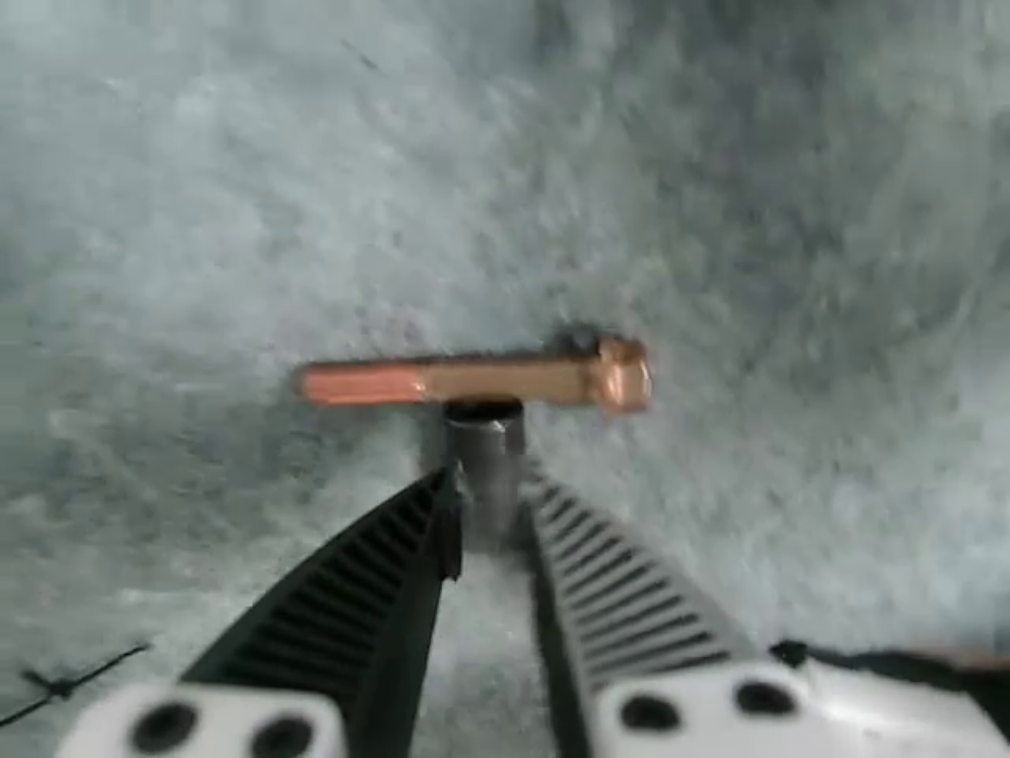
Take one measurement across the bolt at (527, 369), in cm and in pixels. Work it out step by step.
True size ≈ 7.5 cm
Edge pixels: (313, 363), (649, 373)
Apparent size = √((649 - 313)² + (373 - 363)²) = 336 px
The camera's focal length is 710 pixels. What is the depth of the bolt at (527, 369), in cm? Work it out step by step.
Distance from the camera = focal length · true size / apparent size = 710 · 7.5 / 336 = 15.8 cm
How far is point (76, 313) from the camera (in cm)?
16.0
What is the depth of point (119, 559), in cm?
18.4
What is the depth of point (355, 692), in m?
0.080
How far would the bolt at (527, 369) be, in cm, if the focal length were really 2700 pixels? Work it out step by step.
Distance from the camera = focal length · true size / apparent size = 2700 · 7.5 / 336 = 60.3 cm
